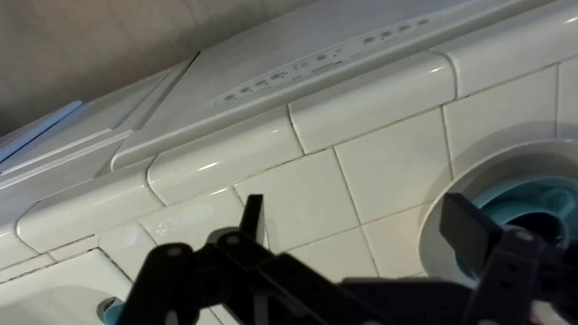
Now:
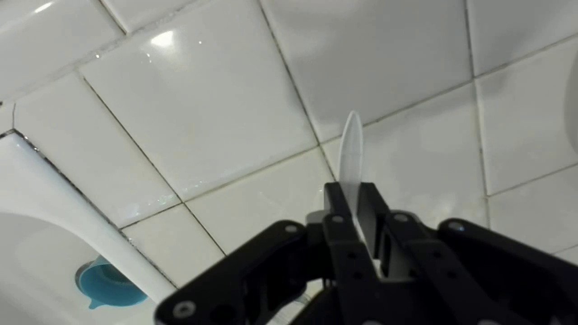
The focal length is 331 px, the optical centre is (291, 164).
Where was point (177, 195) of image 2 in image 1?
hidden
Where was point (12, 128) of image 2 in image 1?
[97, 246]
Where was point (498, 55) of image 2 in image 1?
[373, 214]
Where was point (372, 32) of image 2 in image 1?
[299, 204]
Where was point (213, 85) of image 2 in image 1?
[210, 227]
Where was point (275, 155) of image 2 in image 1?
hidden
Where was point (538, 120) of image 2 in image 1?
[405, 245]
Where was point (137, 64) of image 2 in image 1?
[169, 218]
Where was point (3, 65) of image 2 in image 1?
[99, 219]
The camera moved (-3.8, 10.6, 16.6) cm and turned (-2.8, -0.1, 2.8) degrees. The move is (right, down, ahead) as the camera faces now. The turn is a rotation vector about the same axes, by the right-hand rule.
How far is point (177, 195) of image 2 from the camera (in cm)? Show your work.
In image 1: hidden, so can't triangulate
Depth by eye ≈ 24.8 cm
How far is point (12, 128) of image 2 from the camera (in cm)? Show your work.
In image 1: (97, 246)
Lens distortion: small
Corrected for the turn = (97, 246) rotated by (2.8, 0.1, -2.8) degrees = (104, 238)
Shift in y = 238 - 128 = 110 px
Pixels from centre = 238 - 164 = 74 px
Depth = (focal length · move down - pixels from centre · move ahead) / shift = (331 · 10.6 - 74 · 16.6) / 110 = (3508.6 - 1228.4) / 110 = 2280.2 / 110 = 20.7 cm
